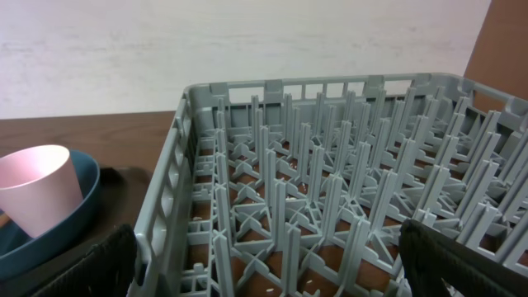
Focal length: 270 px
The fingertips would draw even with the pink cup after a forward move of 138 mm.
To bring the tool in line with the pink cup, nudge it left.
